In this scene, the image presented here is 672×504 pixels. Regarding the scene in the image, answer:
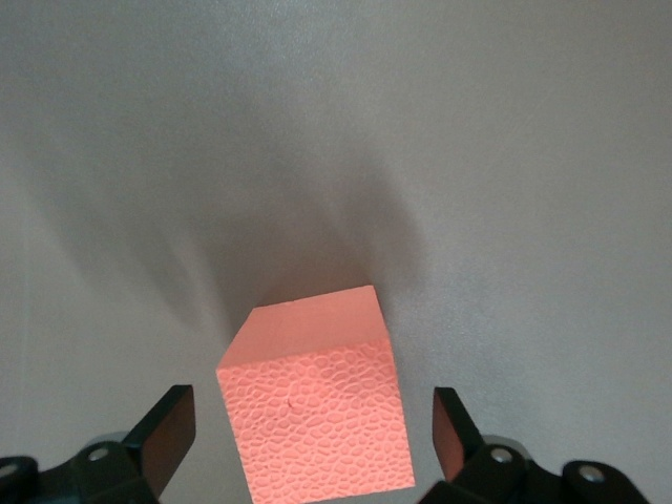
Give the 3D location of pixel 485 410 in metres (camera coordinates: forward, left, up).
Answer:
(0.210, -0.076, -0.080)

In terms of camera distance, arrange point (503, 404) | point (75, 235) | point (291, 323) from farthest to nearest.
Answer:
point (503, 404) > point (75, 235) > point (291, 323)

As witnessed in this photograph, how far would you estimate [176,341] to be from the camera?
7.93 inches

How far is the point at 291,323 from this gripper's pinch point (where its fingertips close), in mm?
36

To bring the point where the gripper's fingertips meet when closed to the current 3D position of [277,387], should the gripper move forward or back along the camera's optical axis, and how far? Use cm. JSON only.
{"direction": "back", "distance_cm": 2.7}

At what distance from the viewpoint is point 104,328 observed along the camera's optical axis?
200 millimetres

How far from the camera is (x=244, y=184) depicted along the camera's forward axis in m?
0.184

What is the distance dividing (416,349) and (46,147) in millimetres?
195

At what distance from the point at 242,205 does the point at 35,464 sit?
0.386 ft

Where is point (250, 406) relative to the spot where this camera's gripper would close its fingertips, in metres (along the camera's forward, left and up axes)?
(-0.025, 0.020, 0.011)

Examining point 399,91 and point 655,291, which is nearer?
point 399,91

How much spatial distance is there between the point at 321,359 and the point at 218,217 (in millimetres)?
89

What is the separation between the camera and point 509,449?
0.345ft

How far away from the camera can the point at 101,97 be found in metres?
0.175

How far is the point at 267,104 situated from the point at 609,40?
148 millimetres

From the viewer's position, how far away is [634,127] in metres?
0.178

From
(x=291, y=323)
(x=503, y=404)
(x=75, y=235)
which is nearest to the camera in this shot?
(x=291, y=323)

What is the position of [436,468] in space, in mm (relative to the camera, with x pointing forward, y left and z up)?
(218, -52, -115)

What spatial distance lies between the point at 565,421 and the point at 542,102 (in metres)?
0.161

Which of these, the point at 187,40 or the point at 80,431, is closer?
the point at 187,40

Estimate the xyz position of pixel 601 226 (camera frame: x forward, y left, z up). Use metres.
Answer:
(0.188, -0.122, 0.014)

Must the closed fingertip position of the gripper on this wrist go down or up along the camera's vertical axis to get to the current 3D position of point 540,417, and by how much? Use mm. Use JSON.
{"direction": "down", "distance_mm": 22}

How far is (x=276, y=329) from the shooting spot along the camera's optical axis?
16.3 cm

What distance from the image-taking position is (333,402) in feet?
0.456

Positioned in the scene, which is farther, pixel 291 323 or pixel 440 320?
pixel 440 320

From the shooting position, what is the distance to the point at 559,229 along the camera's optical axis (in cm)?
18.8

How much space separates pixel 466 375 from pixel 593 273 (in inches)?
3.08
